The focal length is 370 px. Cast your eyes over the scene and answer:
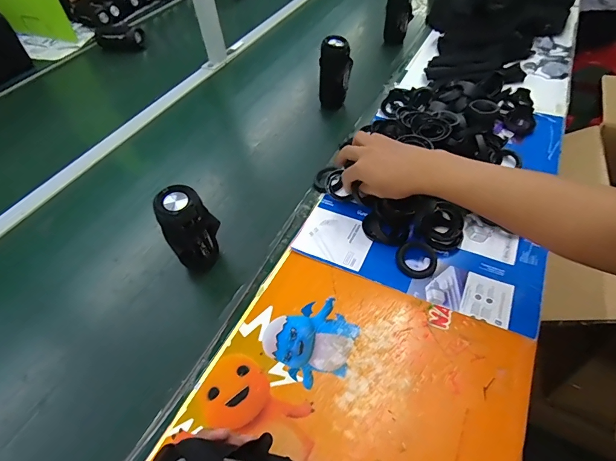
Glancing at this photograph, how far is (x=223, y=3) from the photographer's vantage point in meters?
1.616

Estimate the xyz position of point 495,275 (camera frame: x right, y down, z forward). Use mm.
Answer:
(283, 68, 555)

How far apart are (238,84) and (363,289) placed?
853 millimetres

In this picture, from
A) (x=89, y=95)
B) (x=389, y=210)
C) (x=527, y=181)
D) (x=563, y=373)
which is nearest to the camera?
(x=527, y=181)

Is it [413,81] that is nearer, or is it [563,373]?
[563,373]

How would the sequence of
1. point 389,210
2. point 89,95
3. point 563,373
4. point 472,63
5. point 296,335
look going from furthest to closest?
point 89,95 > point 472,63 > point 563,373 > point 389,210 > point 296,335

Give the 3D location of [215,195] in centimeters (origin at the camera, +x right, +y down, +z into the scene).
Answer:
(-18.3, -7.0, 72.6)

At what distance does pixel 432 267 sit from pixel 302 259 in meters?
0.202

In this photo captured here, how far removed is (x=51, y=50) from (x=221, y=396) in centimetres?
140.4

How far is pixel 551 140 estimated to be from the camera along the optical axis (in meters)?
0.731

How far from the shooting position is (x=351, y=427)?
43.4 cm

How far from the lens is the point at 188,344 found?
614 mm

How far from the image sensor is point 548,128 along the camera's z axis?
76.0 cm

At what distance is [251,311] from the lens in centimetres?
54.3

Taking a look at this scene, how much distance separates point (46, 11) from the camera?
1259mm

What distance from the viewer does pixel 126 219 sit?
801mm

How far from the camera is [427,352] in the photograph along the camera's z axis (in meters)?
0.486

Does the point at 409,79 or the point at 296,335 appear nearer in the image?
the point at 296,335

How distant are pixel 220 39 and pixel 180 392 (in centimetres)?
97.3

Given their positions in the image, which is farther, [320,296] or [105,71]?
[105,71]

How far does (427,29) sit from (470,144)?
2.355 ft

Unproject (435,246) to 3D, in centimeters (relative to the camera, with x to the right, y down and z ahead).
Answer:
(20.6, 2.6, 59.3)

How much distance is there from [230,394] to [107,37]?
4.278ft
